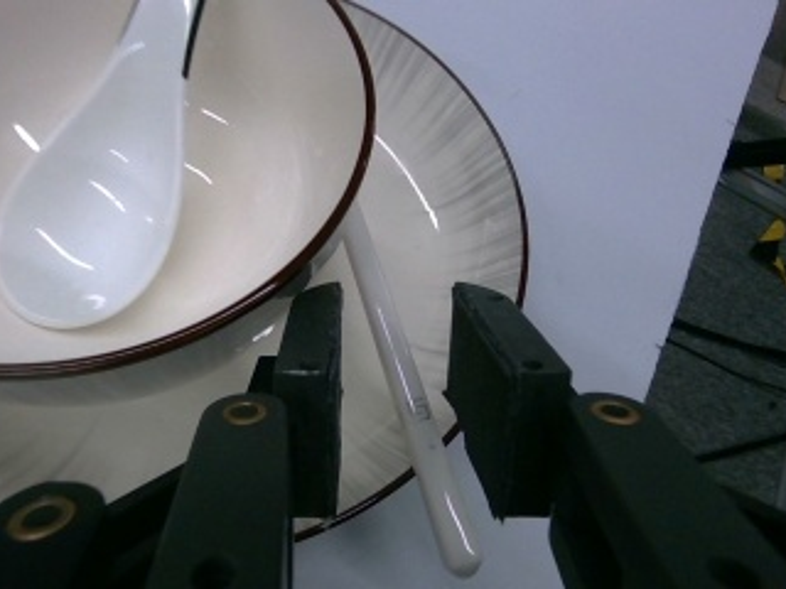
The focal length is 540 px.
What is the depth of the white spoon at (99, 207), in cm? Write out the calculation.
Real span ≈ 6.9 cm
Edges: (24, 318), (183, 85)
Span in pixels = √((183 - 24)² + (318 - 85)²) = 282 px
Distance from the camera = focal length · real span / span in pixels = 540 · 6.9 / 282 = 13.2 cm
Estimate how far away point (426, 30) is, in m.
0.222
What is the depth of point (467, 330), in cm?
9.2
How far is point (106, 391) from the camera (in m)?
0.098
